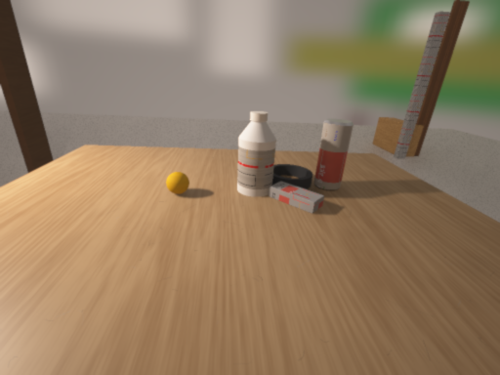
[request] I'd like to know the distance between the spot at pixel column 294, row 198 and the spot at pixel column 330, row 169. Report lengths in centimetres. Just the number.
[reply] 10.9
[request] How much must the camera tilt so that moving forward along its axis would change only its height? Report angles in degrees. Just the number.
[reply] 66
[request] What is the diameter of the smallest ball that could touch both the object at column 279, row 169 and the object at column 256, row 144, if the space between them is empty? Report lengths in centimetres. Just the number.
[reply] 0.6
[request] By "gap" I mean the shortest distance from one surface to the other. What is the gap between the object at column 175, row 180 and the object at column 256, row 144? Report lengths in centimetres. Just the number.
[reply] 8.9
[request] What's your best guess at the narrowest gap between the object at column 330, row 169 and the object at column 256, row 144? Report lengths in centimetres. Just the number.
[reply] 9.4
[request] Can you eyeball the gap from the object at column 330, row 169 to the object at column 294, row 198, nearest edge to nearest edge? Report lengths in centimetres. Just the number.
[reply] 6.3
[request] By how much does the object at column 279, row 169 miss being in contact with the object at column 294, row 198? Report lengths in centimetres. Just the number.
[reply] 0.6
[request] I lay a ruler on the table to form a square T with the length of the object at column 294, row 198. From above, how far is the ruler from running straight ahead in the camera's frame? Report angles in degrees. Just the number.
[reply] 40
